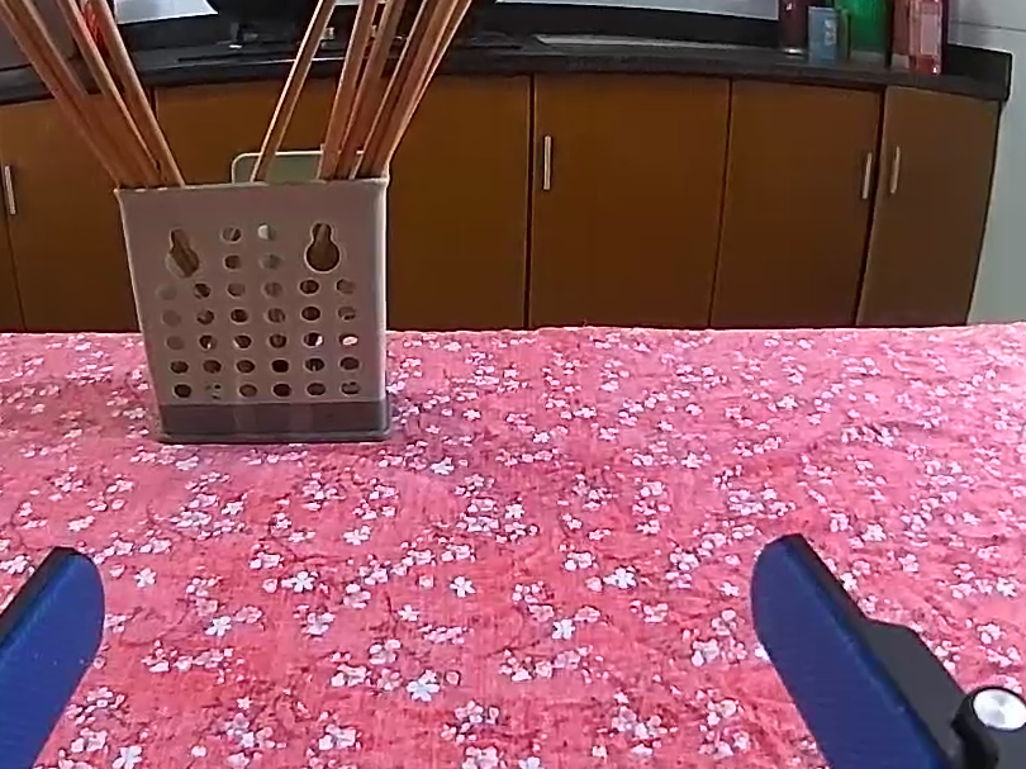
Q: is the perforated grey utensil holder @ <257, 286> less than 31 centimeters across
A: Yes
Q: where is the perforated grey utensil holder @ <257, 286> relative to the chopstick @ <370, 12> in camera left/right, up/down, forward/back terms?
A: Left: 6.1 centimeters; down: 11.0 centimeters; forward: 7.8 centimeters
